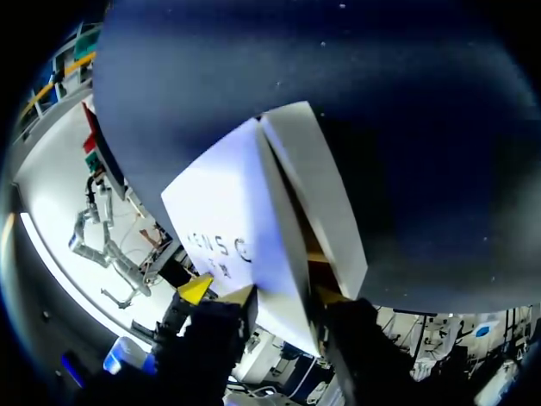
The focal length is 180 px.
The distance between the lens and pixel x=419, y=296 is 11.9 centimetres.
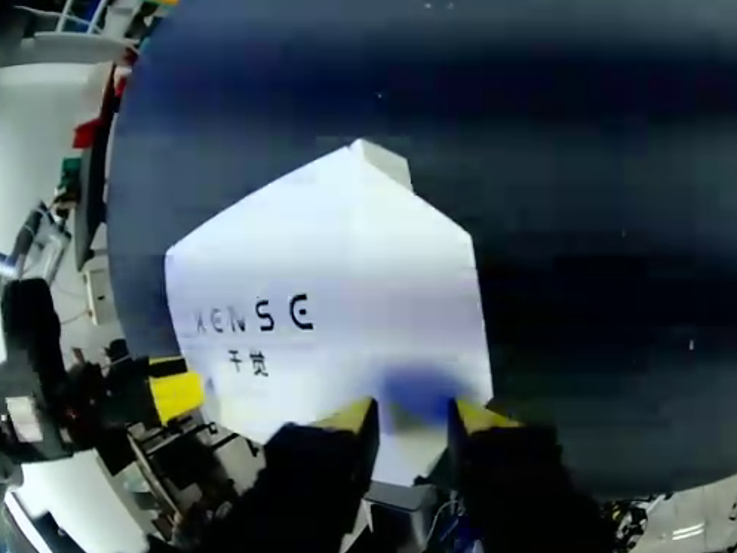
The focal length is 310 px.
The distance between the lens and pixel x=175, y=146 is 27.6 centimetres.
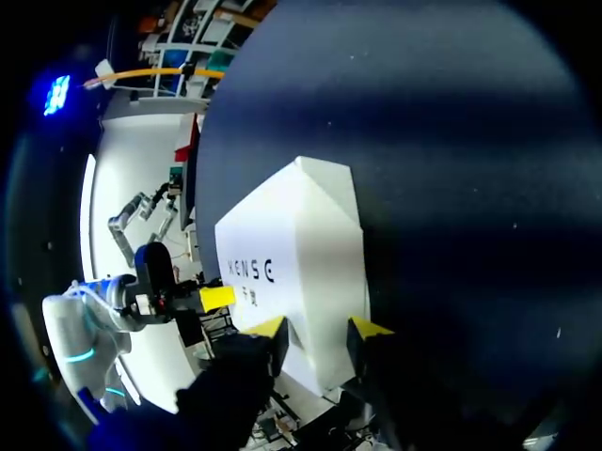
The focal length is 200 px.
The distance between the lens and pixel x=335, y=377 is 9.8 centimetres.
